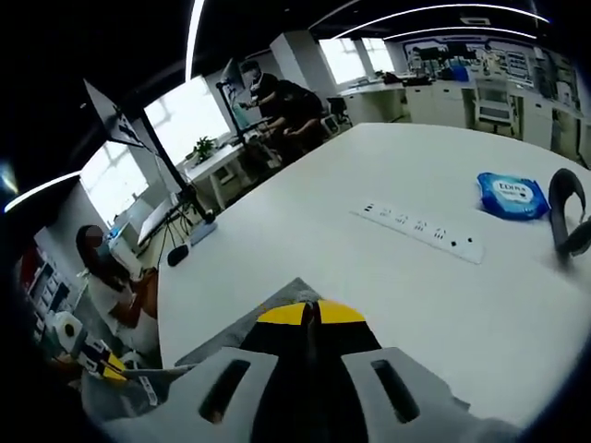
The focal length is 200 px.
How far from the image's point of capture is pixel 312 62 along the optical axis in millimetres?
3334

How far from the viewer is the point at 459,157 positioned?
41.1 centimetres

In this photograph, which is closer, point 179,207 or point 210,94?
point 179,207

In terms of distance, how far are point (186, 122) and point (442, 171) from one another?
4.66 metres

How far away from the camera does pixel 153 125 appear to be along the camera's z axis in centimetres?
295.0

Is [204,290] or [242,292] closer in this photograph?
[242,292]

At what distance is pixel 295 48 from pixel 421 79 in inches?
110.51

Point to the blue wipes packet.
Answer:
(513,195)

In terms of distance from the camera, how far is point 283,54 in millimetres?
3223

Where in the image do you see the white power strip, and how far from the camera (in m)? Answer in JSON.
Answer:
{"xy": [423, 233], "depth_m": 0.299}

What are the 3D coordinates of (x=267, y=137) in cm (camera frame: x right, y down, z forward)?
(-45.8, -91.0, 211.5)

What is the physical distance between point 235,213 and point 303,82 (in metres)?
4.03

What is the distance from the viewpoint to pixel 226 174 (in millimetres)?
3921

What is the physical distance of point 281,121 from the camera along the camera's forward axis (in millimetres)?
2067

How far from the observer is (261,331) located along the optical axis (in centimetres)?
7.2

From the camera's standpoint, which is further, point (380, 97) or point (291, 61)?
point (291, 61)

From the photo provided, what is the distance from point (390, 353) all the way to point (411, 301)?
0.22 metres

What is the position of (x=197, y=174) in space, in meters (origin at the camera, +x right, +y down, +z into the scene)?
(-1.217, -0.448, 1.894)

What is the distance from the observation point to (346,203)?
45.4 cm
